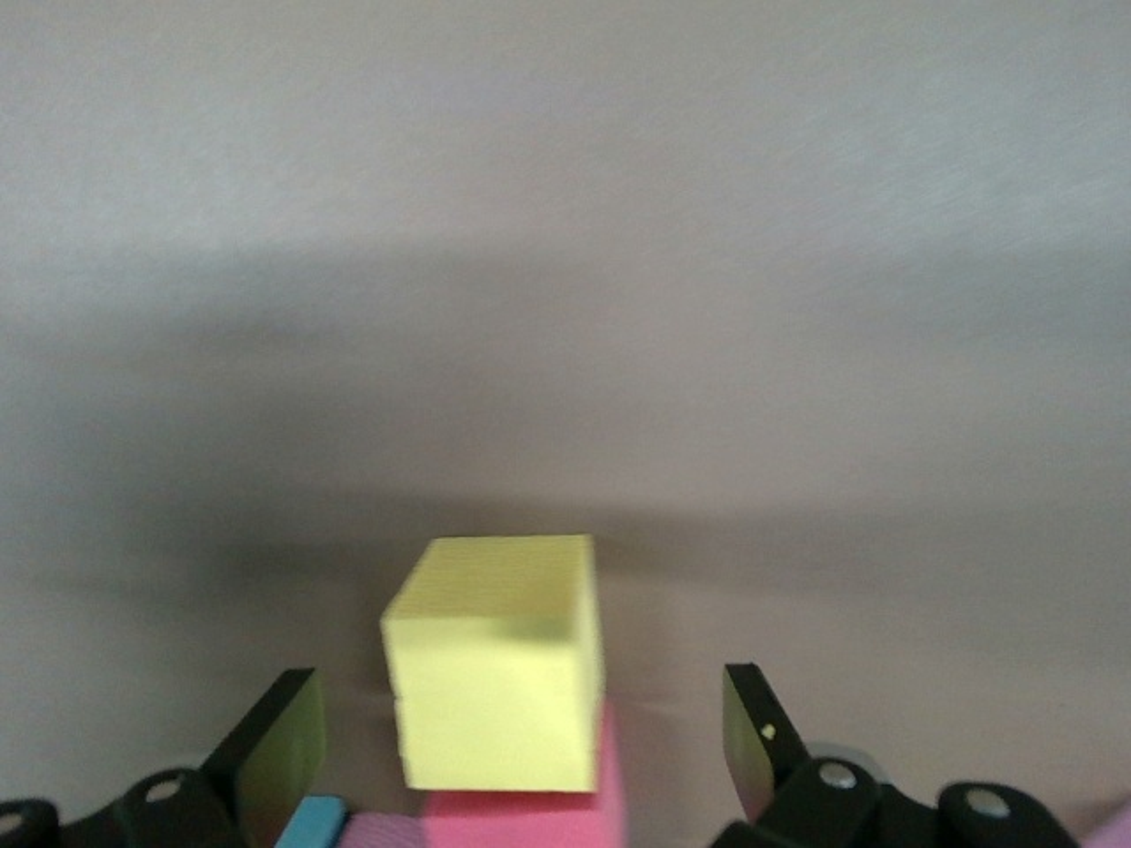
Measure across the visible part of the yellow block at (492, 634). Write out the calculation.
True size ~ 8.4 cm
Opposite edges: (492, 537), (492, 790)
Size in pixels = 790 - 537 = 253 px
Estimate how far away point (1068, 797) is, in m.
0.27
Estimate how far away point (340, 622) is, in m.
0.28
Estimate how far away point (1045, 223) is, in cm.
21.3
